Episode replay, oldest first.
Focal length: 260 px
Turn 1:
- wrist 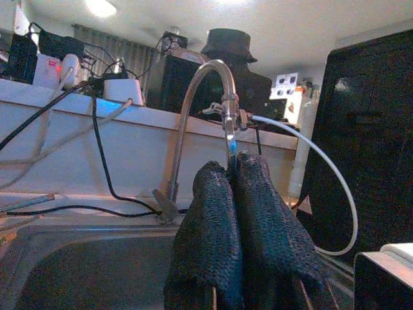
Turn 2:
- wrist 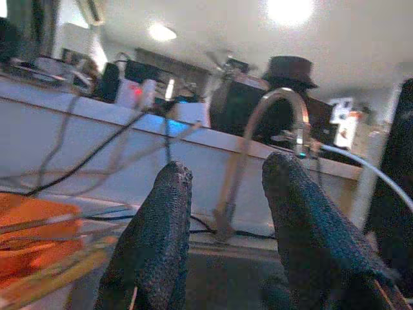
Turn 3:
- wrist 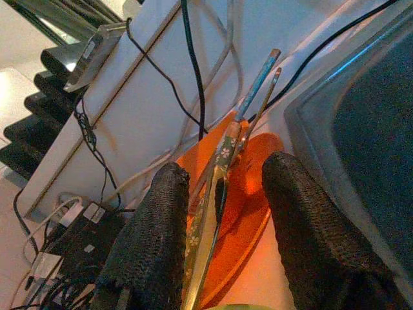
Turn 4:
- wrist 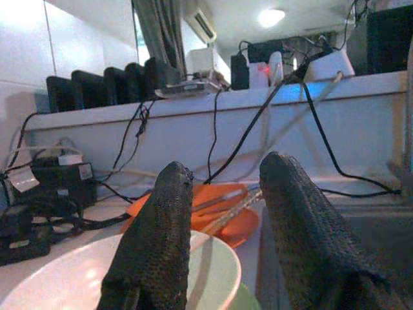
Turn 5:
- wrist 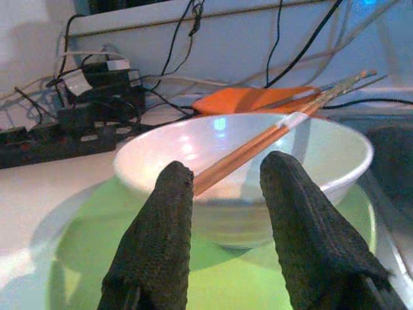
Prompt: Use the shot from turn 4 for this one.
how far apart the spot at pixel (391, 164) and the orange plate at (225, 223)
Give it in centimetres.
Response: 34.5 cm

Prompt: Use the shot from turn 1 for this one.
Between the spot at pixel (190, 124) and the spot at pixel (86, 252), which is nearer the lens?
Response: The spot at pixel (86, 252)

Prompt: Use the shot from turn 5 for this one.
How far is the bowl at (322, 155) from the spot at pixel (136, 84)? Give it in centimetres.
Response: 49.9 cm

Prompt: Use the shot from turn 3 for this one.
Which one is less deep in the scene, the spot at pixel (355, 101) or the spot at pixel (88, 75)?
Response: The spot at pixel (355, 101)

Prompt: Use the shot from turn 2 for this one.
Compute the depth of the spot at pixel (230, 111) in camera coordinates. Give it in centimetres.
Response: 65.9 cm

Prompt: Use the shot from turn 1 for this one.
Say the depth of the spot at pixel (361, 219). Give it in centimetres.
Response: 48.7 cm

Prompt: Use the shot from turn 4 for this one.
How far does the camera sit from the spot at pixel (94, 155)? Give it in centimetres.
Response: 66.3 cm

